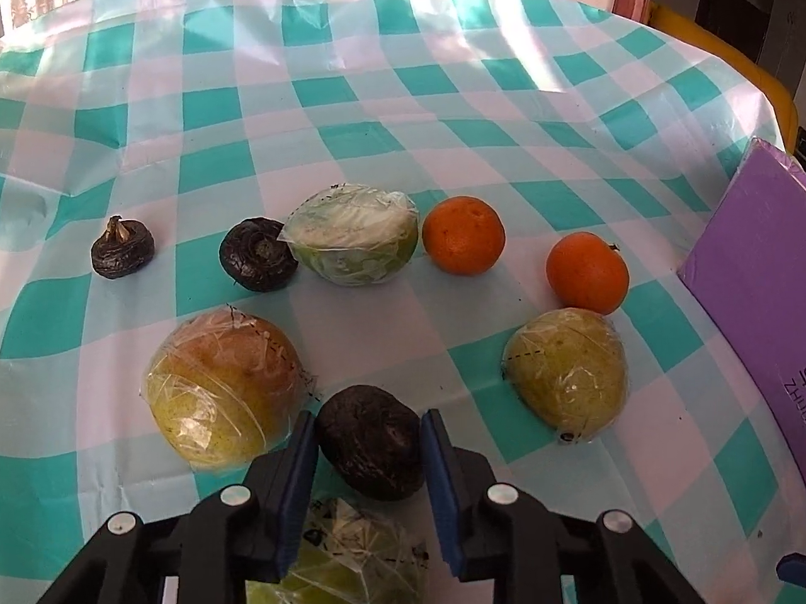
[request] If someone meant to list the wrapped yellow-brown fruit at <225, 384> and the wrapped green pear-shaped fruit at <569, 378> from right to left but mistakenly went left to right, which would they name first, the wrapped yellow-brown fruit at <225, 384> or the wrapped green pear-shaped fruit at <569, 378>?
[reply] the wrapped yellow-brown fruit
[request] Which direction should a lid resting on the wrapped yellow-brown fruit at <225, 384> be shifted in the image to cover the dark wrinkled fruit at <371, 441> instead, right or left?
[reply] right
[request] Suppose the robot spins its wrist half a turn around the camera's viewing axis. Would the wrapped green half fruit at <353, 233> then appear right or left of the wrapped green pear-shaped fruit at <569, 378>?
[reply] right
